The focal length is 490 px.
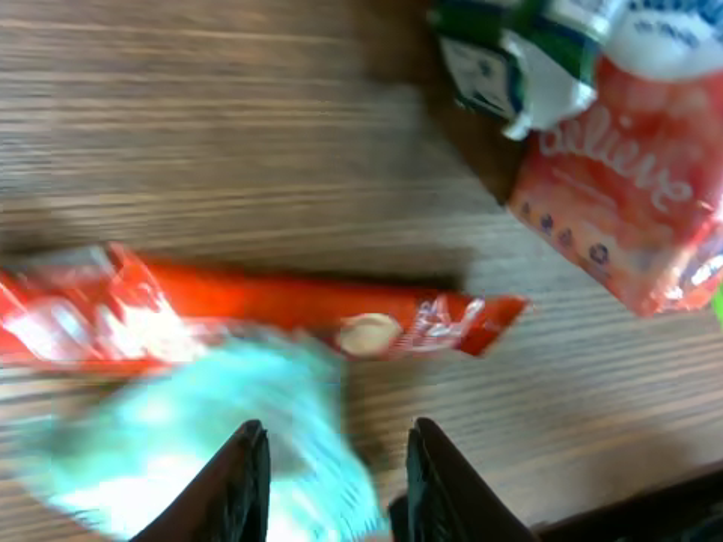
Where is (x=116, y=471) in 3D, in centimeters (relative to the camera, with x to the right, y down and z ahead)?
(-7.3, 6.0, 14.1)

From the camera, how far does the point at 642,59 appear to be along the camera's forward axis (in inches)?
4.16

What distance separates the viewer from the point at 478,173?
14.2cm

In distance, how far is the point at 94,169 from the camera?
0.336 ft

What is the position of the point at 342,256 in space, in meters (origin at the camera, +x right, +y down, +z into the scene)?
(-0.006, -0.004, 0.141)

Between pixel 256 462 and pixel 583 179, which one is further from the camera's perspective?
pixel 583 179

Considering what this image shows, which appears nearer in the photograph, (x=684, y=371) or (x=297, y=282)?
(x=297, y=282)

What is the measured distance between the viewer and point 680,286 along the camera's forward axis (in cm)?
11.3

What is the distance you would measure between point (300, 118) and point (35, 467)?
0.13 meters

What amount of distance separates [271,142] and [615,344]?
18.9cm

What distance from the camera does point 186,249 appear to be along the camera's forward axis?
12.1 centimetres

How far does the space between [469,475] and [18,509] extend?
0.16 metres

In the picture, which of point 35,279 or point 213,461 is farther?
point 35,279

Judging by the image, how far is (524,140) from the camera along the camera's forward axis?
0.462 ft

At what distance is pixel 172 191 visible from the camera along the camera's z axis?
4.38 inches

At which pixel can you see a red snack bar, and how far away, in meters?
(235,316), 0.130 meters

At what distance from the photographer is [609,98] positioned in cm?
11.2

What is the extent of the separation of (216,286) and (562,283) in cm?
12.9
